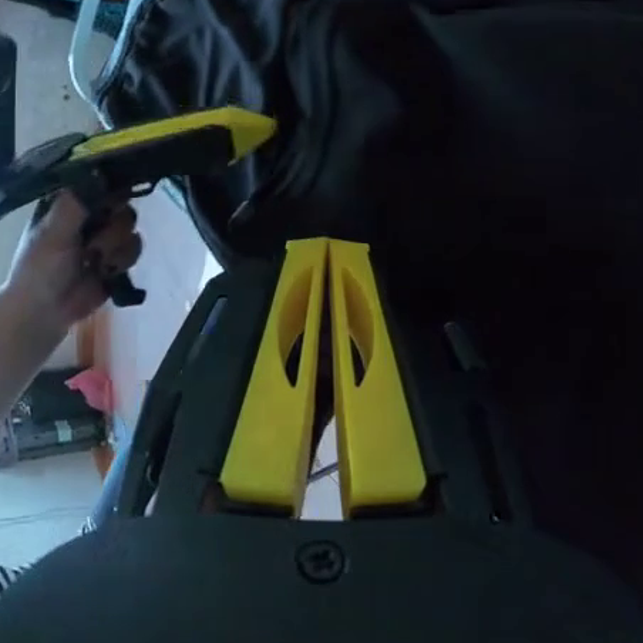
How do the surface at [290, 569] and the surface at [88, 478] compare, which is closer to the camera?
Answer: The surface at [290, 569].
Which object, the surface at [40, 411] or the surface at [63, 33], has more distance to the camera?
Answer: The surface at [40, 411].
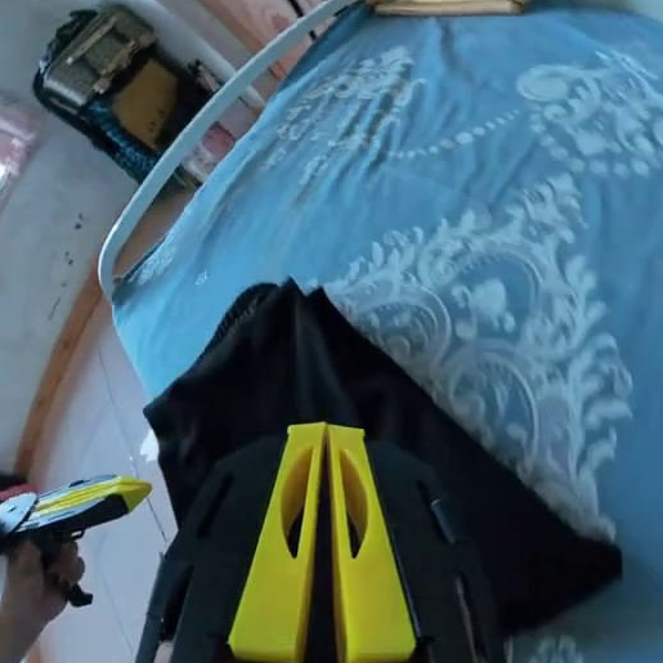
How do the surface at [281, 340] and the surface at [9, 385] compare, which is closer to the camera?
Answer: The surface at [281, 340].
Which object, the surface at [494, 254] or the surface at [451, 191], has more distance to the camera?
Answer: The surface at [451, 191].
